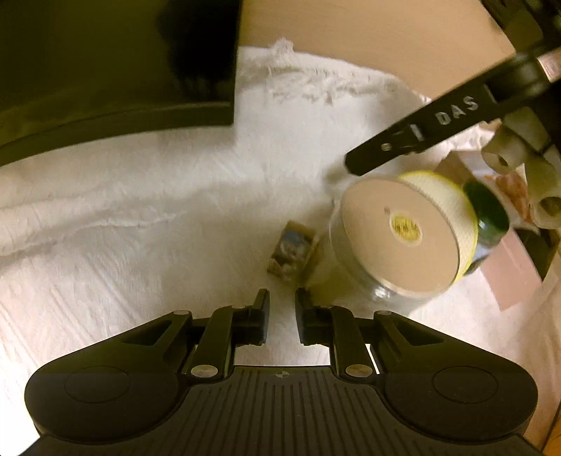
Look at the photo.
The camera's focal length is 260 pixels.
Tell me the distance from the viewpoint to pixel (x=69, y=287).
129 mm.
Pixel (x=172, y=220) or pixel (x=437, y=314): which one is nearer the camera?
Pixel (x=172, y=220).
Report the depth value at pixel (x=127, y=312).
142 mm.
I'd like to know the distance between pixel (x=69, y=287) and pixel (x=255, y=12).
307 mm.
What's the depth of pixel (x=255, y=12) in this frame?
208 mm.
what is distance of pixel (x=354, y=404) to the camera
47 mm.
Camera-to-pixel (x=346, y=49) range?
261 mm.
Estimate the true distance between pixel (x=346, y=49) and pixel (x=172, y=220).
283 mm.
